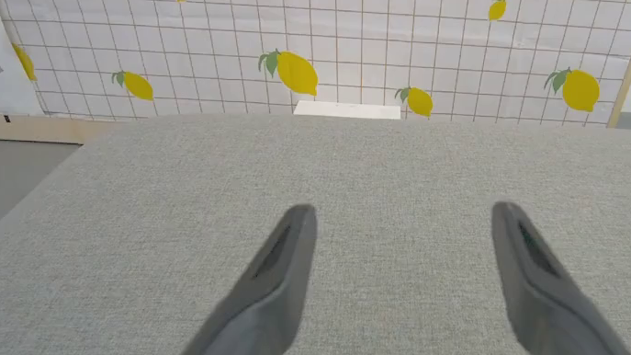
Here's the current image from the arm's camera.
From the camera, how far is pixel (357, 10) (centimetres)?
86.0 cm

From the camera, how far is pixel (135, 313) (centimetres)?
26.1 cm

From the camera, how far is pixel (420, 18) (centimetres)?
84.8 cm

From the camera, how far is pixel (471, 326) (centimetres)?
22.8 cm

